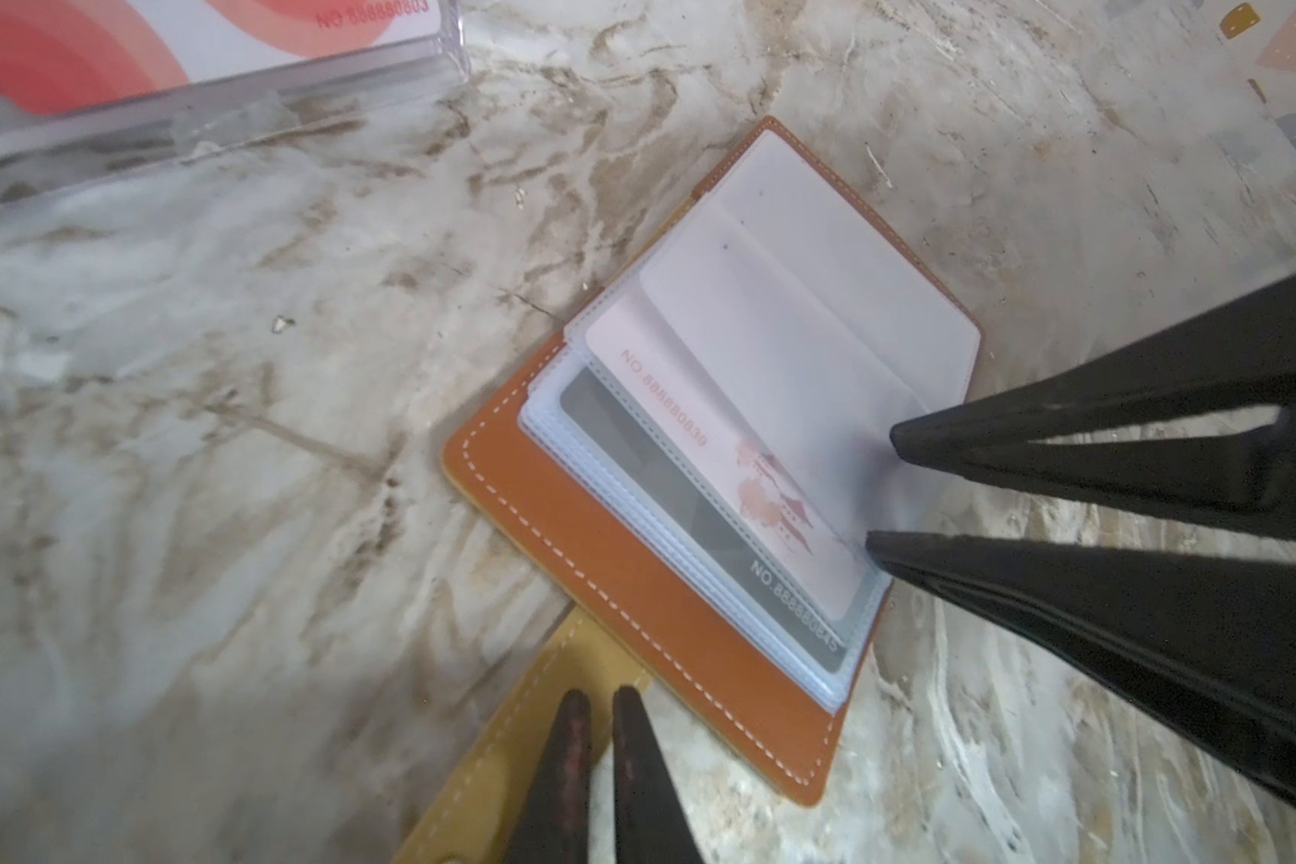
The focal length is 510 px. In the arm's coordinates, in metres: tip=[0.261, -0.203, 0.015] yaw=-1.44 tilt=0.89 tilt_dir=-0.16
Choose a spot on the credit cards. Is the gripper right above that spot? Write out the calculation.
Credit cards: pixel (676, 411)
Spot straight below the gripper: (583, 724)
Offset right in the picture ≈ 0.018 m
Offset up in the picture ≈ 0.059 m
Picture right, in the arm's axes = (cos(yaw), sin(yaw)) = (cos(-1.44), sin(-1.44)) = (0.130, -0.991)
Picture up, in the arm's axes = (-sin(yaw), cos(yaw)) = (0.991, 0.130)
Move = offset right × picture right + offset up × picture up = 0.018 × (0.130, -0.991) + 0.059 × (0.991, 0.130) = (0.061, -0.010) m
New position = tip + move = (0.261, -0.203) + (0.061, -0.010) = (0.322, -0.213) m
Length of the move = √(0.061² + (-0.010)²) = 0.062 m
Lined up (within 0.02 m)? 0.062 ≥ 0.02, so no
